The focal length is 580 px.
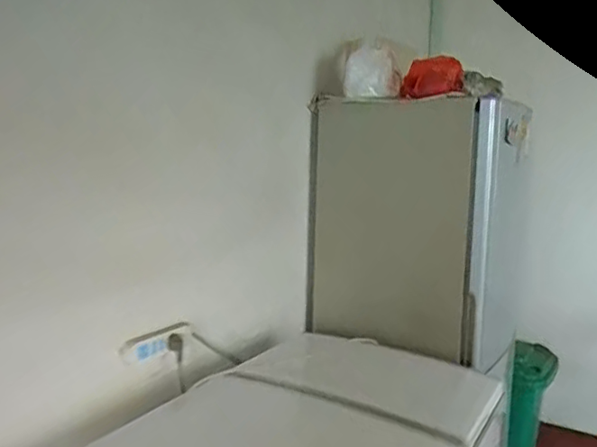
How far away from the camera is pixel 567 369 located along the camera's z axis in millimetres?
2653

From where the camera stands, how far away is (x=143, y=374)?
4.334 ft

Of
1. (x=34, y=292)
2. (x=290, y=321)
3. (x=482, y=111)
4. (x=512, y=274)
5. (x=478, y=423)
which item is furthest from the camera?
(x=512, y=274)

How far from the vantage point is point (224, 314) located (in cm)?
159.7

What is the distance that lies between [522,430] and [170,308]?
1558 millimetres

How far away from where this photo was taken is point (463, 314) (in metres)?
1.685

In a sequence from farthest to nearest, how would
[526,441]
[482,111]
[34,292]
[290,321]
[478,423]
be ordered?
[526,441]
[290,321]
[482,111]
[478,423]
[34,292]

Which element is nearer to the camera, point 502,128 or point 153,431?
point 153,431

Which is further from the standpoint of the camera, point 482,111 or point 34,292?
point 482,111

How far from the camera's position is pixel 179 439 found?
44.17 inches

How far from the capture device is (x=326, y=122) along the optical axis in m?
1.907

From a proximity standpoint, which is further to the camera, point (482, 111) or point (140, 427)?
point (482, 111)

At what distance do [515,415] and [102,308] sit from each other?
5.551ft

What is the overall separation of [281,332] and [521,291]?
4.232ft

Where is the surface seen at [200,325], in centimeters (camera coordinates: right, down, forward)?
(-25.7, 26.8, 152.4)

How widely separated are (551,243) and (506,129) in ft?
3.244

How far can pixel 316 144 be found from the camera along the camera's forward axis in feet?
6.328

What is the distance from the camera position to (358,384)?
1584 mm

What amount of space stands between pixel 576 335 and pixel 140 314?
2070mm

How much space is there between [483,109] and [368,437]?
92.6 cm

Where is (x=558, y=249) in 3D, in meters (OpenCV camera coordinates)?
(1.114, 0.110, 2.489)

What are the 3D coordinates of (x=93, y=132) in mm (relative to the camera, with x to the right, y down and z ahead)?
(-287, -127, 814)

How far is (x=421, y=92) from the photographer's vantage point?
5.473 ft
